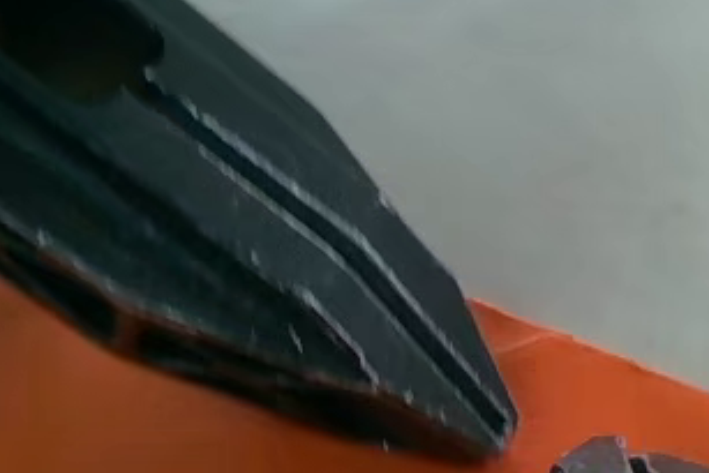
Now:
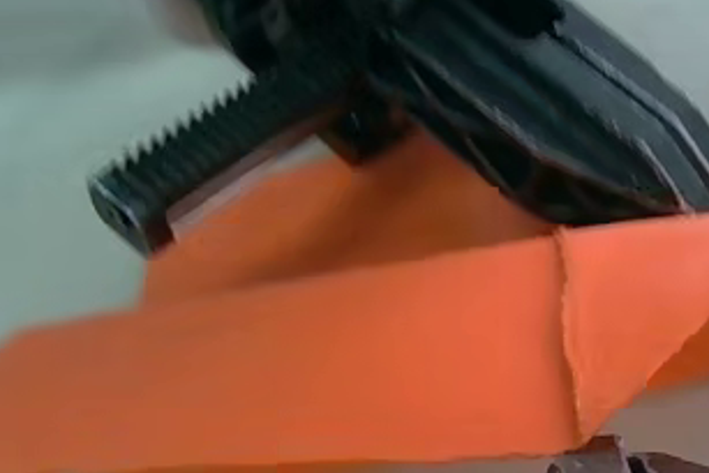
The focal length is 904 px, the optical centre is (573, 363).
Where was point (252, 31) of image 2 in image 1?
out of view
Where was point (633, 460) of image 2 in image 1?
on the gripper
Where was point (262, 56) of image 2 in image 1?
out of view
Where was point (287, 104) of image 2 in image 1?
out of view
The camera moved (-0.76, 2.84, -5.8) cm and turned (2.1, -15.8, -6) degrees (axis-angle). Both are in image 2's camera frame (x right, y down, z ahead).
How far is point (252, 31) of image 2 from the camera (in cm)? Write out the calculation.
Same point in image 1: out of view, so can't triangulate
Depth by eye ~ 14.6 cm
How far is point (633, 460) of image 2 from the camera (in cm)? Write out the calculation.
Same point in image 1: it moves with the camera, so can't triangulate
Depth by eye ~ 10.0 cm
